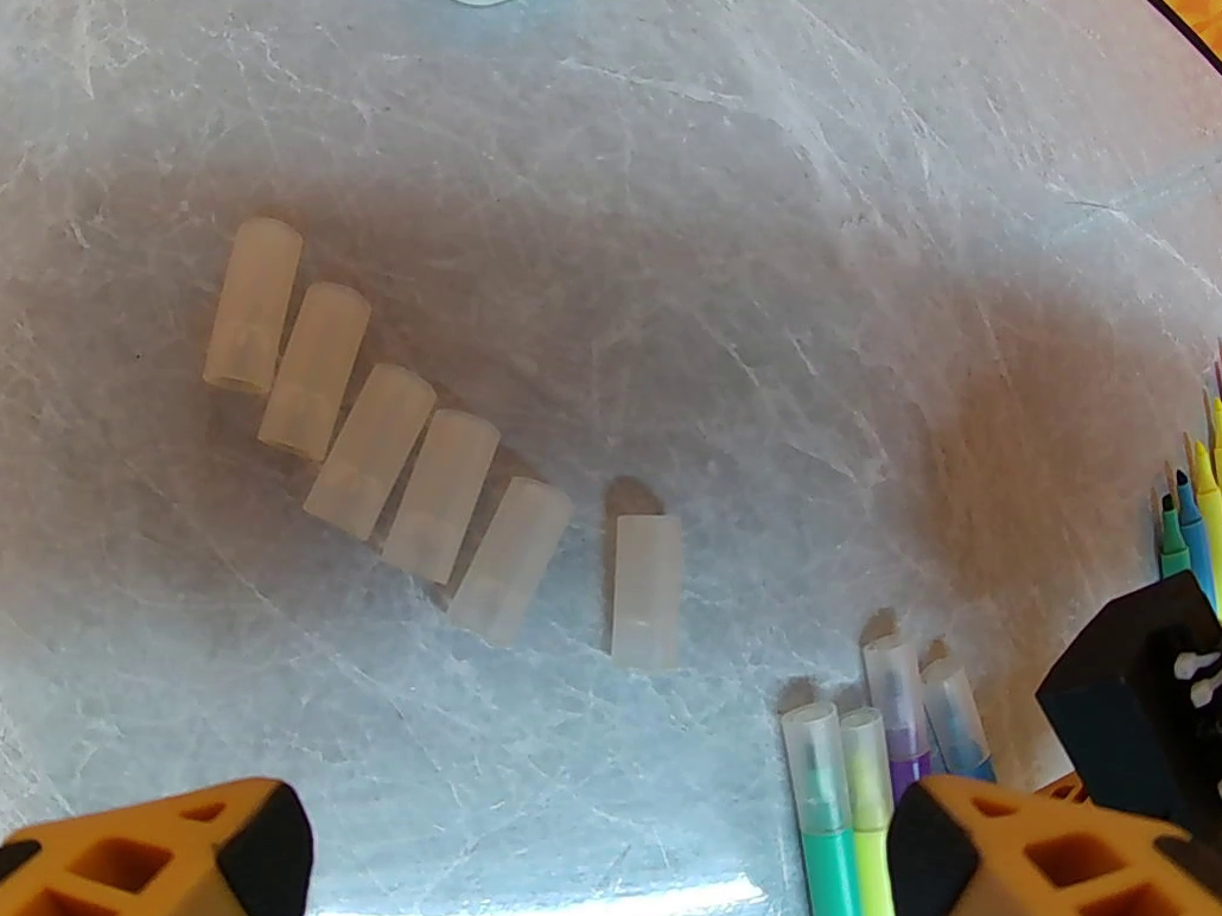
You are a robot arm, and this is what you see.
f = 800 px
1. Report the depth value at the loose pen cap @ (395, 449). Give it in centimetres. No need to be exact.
17 centimetres
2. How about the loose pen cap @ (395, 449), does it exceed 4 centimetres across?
no
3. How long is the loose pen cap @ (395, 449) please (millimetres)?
37 millimetres
